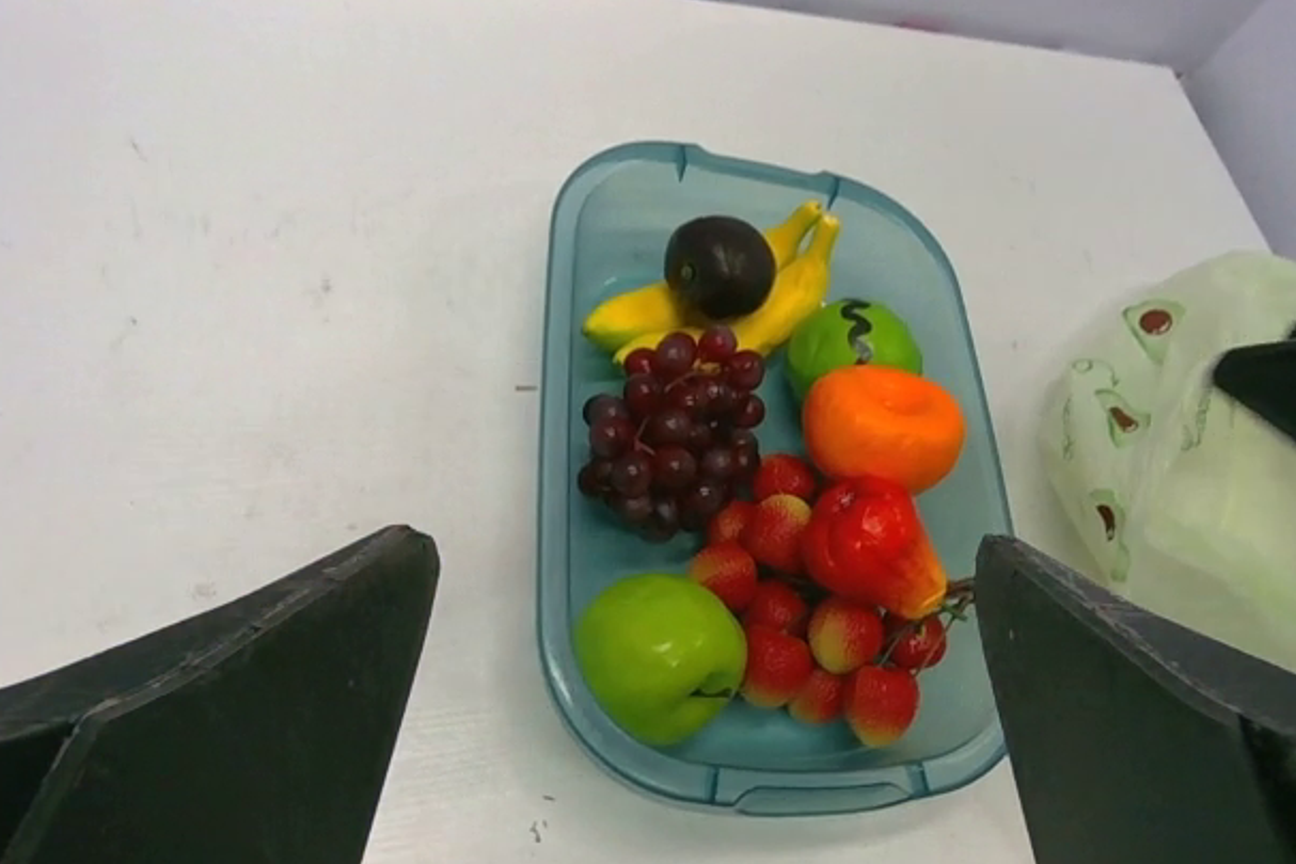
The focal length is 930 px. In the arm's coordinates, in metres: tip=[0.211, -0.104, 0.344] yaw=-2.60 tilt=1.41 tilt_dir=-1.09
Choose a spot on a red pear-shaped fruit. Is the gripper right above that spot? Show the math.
Red pear-shaped fruit: pixel (872, 540)
Going straight down, the gripper lands at: (470, 813)
Gap right in the image ≈ 0.153 m
Gap up in the image ≈ 0.112 m
Image right, in the arm's axes = (cos(yaw), sin(yaw)) = (cos(-2.60), sin(-2.60)) = (-0.857, -0.516)
Image up, in the arm's axes = (-sin(yaw), cos(yaw)) = (0.516, -0.857)
Move = gap right * image right + gap up * image up = 0.153 * (-0.857, -0.516) + 0.112 * (0.516, -0.857) = (-0.073, -0.175) m
New position = tip + move = (0.211, -0.104) + (-0.073, -0.175) = (0.138, -0.279) m
Distance to move = sqrt((-0.073)^2 + (-0.175)^2) = 0.190 m
Lined up (within 0.02 m)? 0.190 >= 0.02, so no
